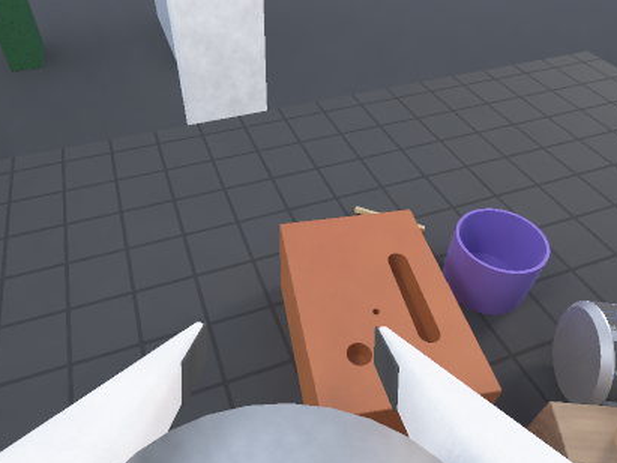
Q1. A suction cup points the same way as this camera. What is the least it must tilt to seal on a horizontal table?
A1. 45 degrees.

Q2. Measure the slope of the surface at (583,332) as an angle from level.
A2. 90 degrees.

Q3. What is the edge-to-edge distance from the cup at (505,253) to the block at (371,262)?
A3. 3 centimeters.

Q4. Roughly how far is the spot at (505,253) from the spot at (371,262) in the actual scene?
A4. 15 centimeters.

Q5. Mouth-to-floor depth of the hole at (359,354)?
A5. 1 centimeter.

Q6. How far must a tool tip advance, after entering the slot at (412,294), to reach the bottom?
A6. 2 centimeters.

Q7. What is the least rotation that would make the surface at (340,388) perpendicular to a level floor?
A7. 90 degrees.

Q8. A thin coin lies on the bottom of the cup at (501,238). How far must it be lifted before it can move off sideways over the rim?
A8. 5 centimeters.

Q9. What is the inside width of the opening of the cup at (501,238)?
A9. 6 centimeters.

